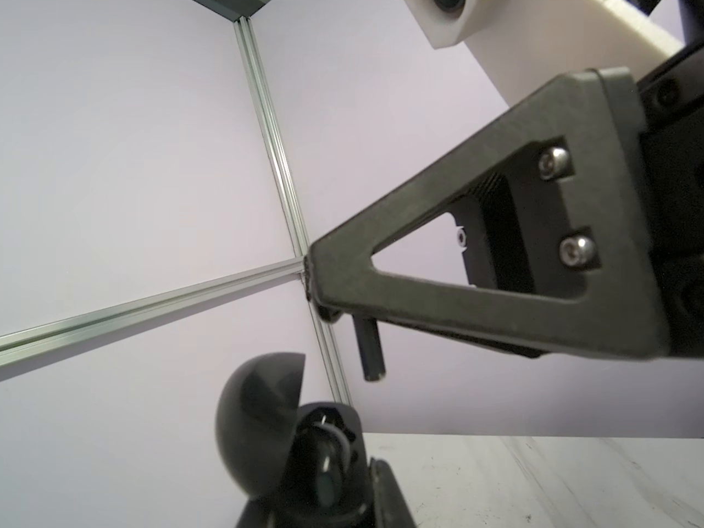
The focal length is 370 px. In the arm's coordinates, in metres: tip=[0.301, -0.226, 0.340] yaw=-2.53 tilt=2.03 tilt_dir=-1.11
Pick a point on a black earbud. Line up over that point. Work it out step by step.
Black earbud: at (371, 347)
Where the gripper would land: (329, 482)
Gap right in the picture: about 0.020 m
Gap up in the picture: about 0.002 m
Picture right, in the arm's axes = (cos(yaw), sin(yaw)) = (cos(-2.53), sin(-2.53)) = (-0.819, -0.574)
Picture up, in the arm's axes = (-sin(yaw), cos(yaw)) = (0.574, -0.819)
Move = gap right * picture right + gap up * picture up = 0.020 * (-0.819, -0.574) + 0.002 * (0.574, -0.819) = (-0.015, -0.013) m
New position = tip + move = (0.301, -0.226) + (-0.015, -0.013) = (0.286, -0.239) m
Distance to move = sqrt((-0.015)^2 + (-0.013)^2) = 0.01985 m
Lined up before moving (within 0.02 m)? 0.01985 < 0.02, so yes
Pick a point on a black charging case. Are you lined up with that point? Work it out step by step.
Black charging case: at (261, 422)
Where the gripper would land: (329, 482)
Gap right in the picture: about -0.009 m
Gap up in the picture: about -0.013 m, after correcting for the viewing angle (in raw pixels, the point is above the landing spot)
Picture right, in the arm's axes = (cos(yaw), sin(yaw)) = (cos(-2.53), sin(-2.53)) = (-0.819, -0.574)
Picture up, in the arm's axes = (-sin(yaw), cos(yaw)) = (0.574, -0.819)
Move = gap right * picture right + gap up * picture up = -0.009 * (-0.819, -0.574) + (-0.013) * (0.574, -0.819) = (0.000, 0.016) m
New position = tip + move = (0.301, -0.226) + (0.000, 0.016) = (0.301, -0.210) m
Distance to move = sqrt(0.000^2 + 0.016^2) = 0.016 m
Lined up (within 0.02 m)? 0.016 < 0.02, so yes
